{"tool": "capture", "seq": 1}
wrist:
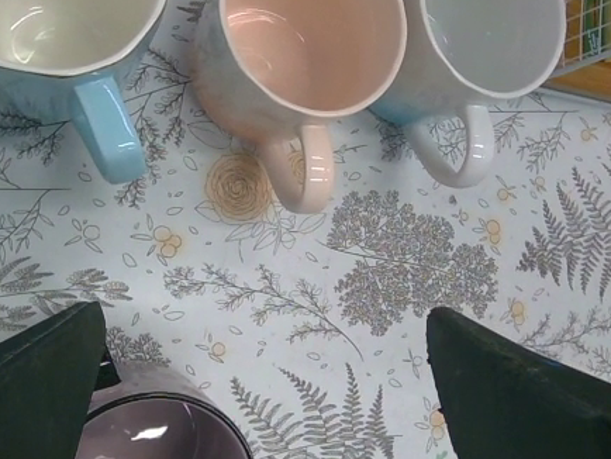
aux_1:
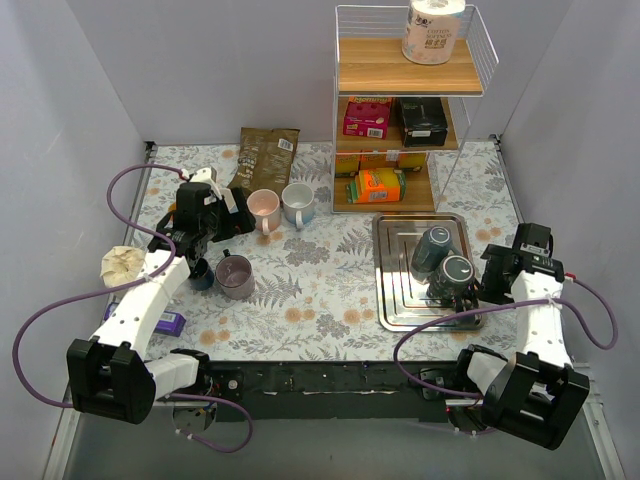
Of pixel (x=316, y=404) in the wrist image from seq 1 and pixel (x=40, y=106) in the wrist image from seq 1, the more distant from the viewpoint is pixel (x=316, y=404) in the wrist image from seq 1.
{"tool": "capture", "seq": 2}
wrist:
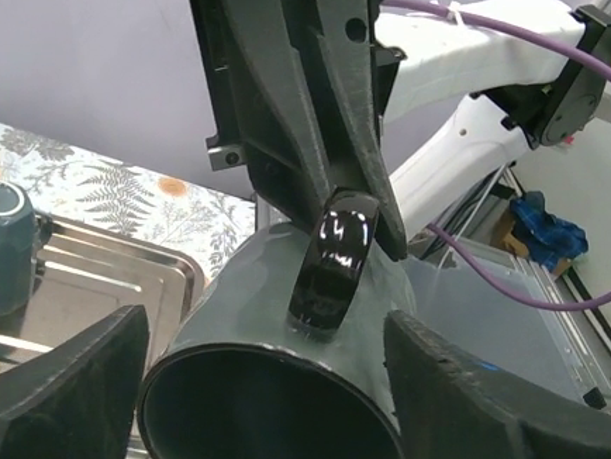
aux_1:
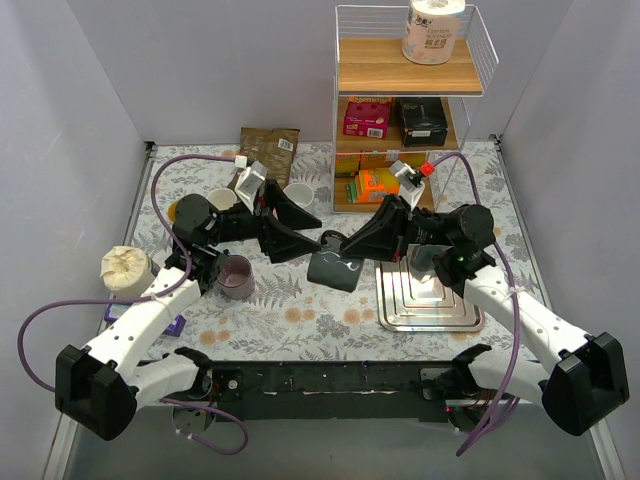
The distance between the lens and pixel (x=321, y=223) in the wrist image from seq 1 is 0.334 meters.
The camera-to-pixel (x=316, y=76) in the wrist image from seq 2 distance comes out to 0.196 meters.
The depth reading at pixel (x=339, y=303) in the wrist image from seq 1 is 0.337 meters.
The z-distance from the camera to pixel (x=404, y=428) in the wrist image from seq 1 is 0.351 meters.
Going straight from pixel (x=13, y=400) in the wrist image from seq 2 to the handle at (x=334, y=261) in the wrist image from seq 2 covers 0.085 meters.
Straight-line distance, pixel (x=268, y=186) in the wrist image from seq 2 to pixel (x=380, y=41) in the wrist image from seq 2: 0.185 meters.
